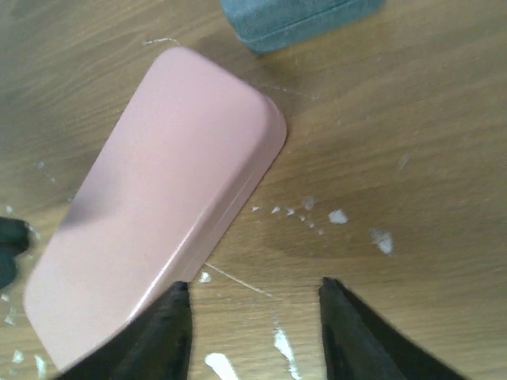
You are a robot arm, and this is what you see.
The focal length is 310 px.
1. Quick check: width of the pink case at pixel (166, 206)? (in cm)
That'd be about 7.2 cm.
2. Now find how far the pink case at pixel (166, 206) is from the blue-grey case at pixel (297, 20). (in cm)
About 9.5 cm apart.
